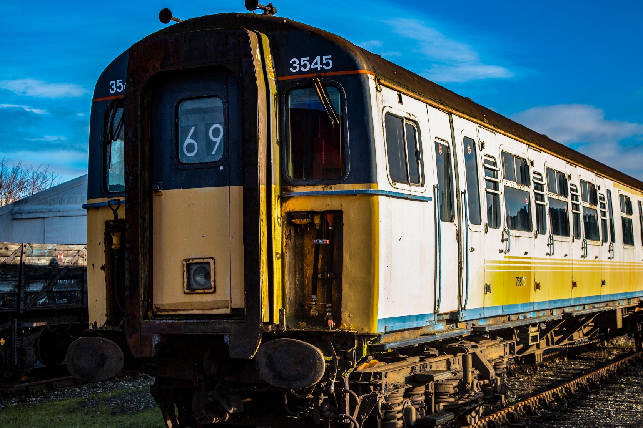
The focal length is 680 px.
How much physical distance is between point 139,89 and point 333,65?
1653 mm

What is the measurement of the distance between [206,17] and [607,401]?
27.5 ft

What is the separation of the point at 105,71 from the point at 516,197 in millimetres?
5150

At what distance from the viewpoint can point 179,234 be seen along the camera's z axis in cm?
570

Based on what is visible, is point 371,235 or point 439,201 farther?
point 439,201

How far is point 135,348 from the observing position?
5603 mm

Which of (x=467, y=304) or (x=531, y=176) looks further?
(x=531, y=176)

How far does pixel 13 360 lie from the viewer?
10.9 m

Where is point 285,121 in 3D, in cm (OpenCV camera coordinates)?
(-29, -76, 564)

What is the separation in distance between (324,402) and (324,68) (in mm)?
2751

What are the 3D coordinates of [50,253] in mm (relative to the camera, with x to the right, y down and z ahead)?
(-4753, 697, 12102)

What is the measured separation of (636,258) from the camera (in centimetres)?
1414

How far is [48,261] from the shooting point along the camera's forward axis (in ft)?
39.3

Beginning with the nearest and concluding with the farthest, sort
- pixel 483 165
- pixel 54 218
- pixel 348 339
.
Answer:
pixel 348 339
pixel 483 165
pixel 54 218

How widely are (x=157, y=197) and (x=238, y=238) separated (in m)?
0.88

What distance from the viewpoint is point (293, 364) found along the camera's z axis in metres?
5.11

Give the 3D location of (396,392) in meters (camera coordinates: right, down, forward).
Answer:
(0.68, 1.60, 6.15)

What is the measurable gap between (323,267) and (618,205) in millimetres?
9687

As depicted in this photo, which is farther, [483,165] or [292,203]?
[483,165]

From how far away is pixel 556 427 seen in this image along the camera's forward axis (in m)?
8.66

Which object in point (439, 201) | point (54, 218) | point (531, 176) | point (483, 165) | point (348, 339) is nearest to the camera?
point (348, 339)

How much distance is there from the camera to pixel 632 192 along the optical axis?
14.4 m

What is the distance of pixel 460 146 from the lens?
722 cm
